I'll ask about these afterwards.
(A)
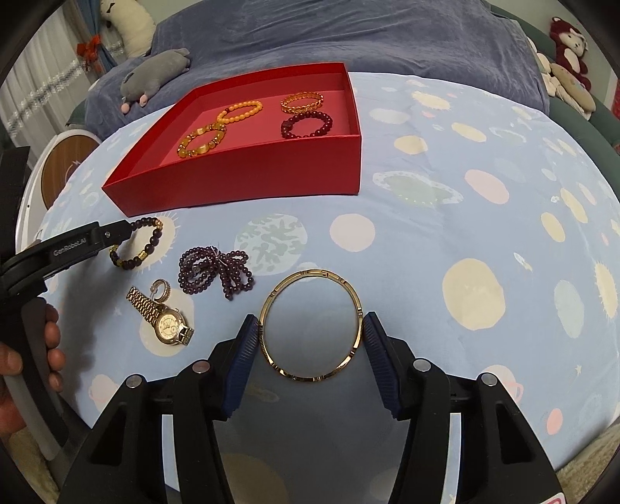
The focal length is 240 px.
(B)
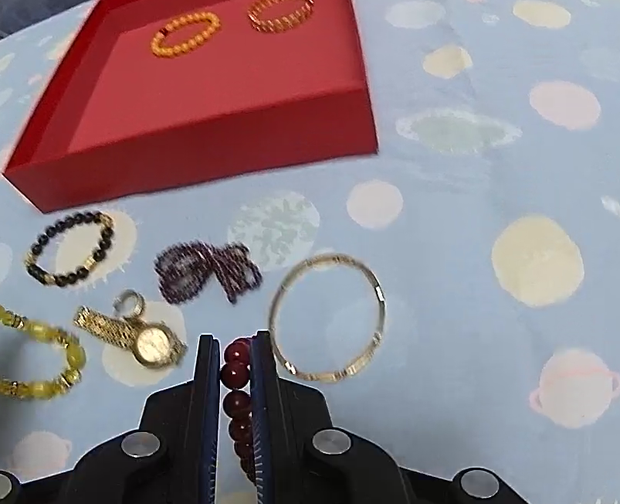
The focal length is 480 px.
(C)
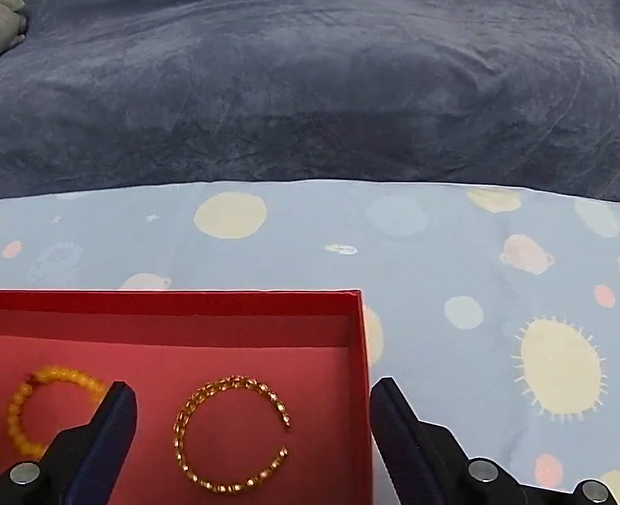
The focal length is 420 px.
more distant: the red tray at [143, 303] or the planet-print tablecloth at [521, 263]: the planet-print tablecloth
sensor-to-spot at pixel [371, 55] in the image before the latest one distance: 31.4cm
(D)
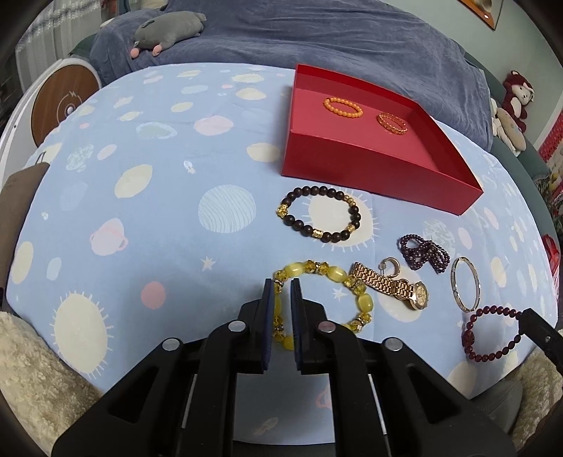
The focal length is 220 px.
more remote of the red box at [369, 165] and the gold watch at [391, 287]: the red box
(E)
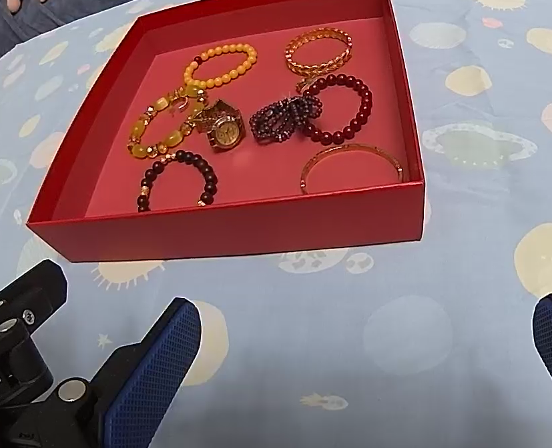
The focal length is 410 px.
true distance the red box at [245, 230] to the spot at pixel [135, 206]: 11.0cm
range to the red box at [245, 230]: 21.2cm
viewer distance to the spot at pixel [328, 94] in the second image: 22.7cm
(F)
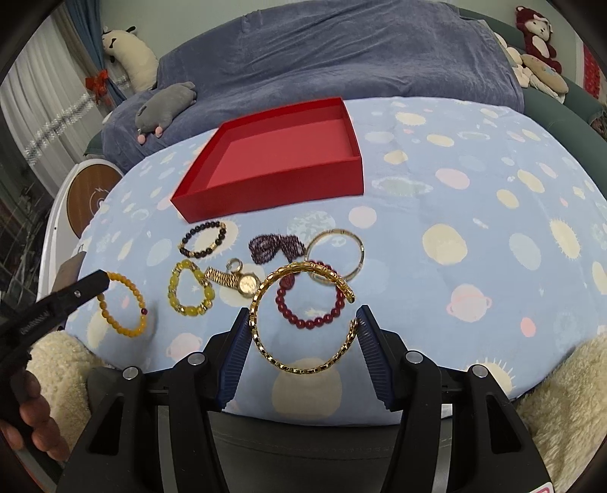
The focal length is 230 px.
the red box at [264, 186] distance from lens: 24.8cm
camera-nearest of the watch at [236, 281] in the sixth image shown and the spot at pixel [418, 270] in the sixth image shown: the spot at pixel [418, 270] in the sixth image shown
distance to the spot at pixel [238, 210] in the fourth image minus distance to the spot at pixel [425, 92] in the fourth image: -57.5cm
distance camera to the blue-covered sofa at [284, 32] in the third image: 65.1cm
